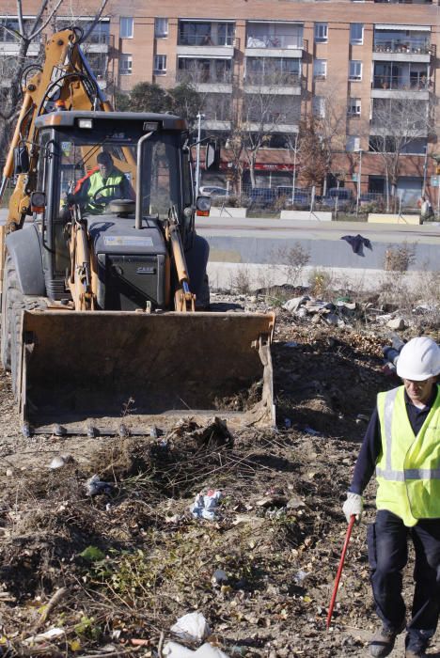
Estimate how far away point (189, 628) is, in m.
7.643
